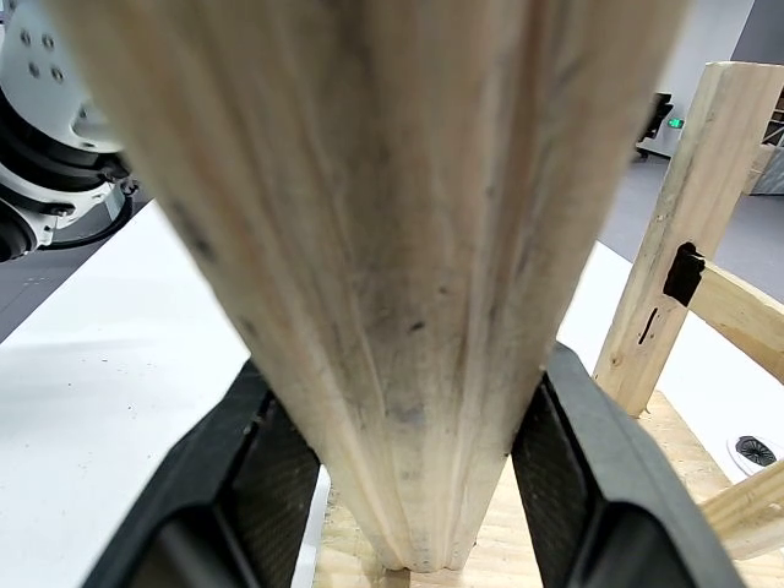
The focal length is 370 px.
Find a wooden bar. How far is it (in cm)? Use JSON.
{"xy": [736, 97], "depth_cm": 15.6}
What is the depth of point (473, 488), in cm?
8.6
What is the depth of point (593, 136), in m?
0.037
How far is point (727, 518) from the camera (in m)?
0.149
